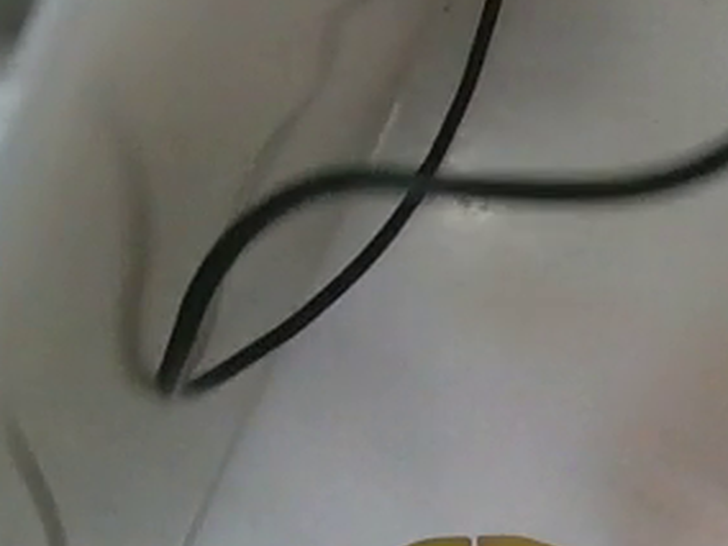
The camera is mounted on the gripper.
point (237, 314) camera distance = 11 centimeters.
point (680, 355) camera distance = 12 centimeters.
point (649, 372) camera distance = 12 centimeters.
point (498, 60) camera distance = 12 centimeters.
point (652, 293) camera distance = 12 centimeters.
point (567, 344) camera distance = 12 centimeters.
